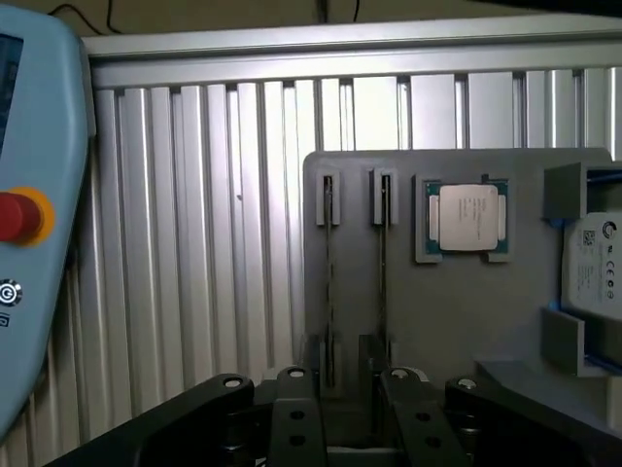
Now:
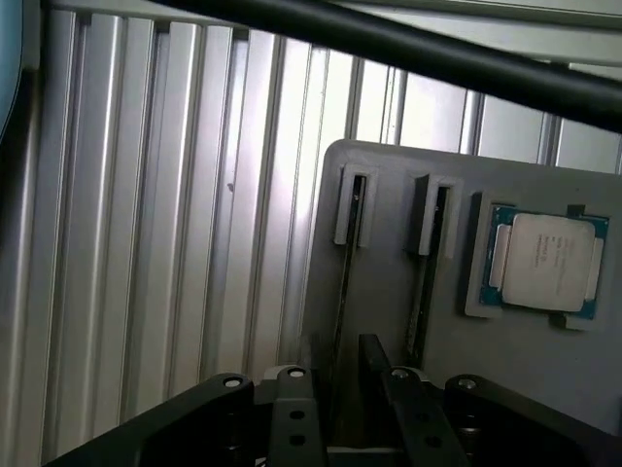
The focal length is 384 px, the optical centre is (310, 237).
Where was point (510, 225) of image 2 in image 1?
[438, 195]
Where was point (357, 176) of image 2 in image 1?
[324, 177]
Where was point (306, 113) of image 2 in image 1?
[285, 136]
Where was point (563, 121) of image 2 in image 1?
[470, 115]
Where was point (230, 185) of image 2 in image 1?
[239, 196]
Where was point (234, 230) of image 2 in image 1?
[247, 227]
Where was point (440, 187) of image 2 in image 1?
[383, 175]
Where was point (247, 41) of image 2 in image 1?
[236, 90]
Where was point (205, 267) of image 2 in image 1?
[230, 257]
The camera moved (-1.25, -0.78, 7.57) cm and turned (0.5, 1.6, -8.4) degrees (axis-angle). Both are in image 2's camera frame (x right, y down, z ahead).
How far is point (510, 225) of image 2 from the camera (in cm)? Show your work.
Match in image 1: (438, 195)
Lens distortion: small
Corrected for the turn = (438, 195) rotated by (-0.5, -1.6, 8.4) degrees = (431, 217)
Shift in x = 431 - 510 = -79 px
Pixels from centre = 431 - 310 = 121 px
Depth = (focal length * move right - pixels from centre * move ahead) / shift = (384 * (-1.25) - 121 * 7.57) / (-79) = (-480 - 915.97) / (-79) = -1395.97 / (-79) = 17.7 cm
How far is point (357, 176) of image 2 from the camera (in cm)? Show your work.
Match in image 1: (324, 177)
Lens distortion: small
Corrected for the turn = (324, 177) rotated by (-0.5, -1.6, 8.4) degrees = (322, 182)
Shift in x = 322 - 357 = -35 px
Pixels from centre = 322 - 310 = 12 px
Depth = (focal length * move right - pixels from centre * move ahead) / shift = (384 * (-1.25) - 12 * 7.57) / (-35) = (-480 - 90.84) / (-35) = -570.84 / (-35) = 16.3 cm
